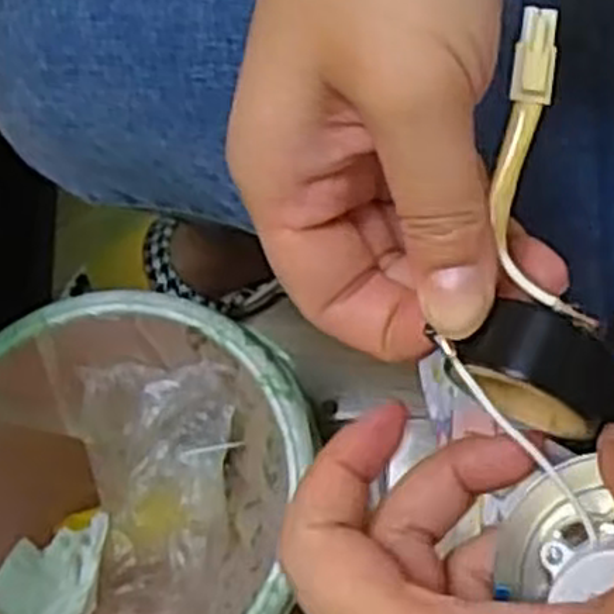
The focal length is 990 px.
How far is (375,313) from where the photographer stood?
256mm

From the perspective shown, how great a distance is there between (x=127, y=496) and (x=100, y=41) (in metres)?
0.37

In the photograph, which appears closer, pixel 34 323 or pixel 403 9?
pixel 403 9

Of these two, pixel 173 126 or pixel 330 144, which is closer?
pixel 330 144

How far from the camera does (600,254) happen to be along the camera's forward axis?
1.320 ft

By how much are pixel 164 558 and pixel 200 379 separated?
0.12 meters

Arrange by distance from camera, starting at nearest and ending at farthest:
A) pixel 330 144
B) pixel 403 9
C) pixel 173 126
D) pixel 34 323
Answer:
pixel 403 9
pixel 330 144
pixel 173 126
pixel 34 323

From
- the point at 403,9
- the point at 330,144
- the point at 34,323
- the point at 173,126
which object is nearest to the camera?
the point at 403,9

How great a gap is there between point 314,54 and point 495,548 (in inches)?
5.44

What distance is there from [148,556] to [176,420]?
0.09 metres

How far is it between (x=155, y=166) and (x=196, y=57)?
6.3cm

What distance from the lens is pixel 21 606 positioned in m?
0.67

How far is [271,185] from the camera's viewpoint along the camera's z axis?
24.3 cm

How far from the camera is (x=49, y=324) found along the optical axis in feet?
2.22

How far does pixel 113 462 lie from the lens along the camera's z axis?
72.4cm

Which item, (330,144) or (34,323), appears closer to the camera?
(330,144)

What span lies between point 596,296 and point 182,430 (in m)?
0.38

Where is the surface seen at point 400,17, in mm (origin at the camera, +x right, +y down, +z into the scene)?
(21, -64, 213)

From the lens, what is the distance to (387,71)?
0.21 m

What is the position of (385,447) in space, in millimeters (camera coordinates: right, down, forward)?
(21, 36, 259)

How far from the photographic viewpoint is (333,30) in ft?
0.71

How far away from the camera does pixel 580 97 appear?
39.7 centimetres

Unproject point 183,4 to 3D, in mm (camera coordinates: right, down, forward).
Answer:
(-53, -130, 419)
